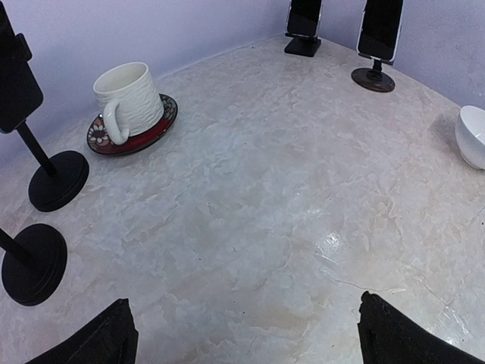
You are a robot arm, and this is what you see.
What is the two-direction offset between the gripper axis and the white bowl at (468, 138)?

Right: 12.8 inches, then up: 0.7 inches

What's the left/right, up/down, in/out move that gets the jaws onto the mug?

Left: 6.2 inches, then up: 1.4 inches, then forward: 11.7 inches

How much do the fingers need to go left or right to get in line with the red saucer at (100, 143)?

Left: 8.9 inches

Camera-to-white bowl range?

11.3 inches

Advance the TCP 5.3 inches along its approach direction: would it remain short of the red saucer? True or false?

True

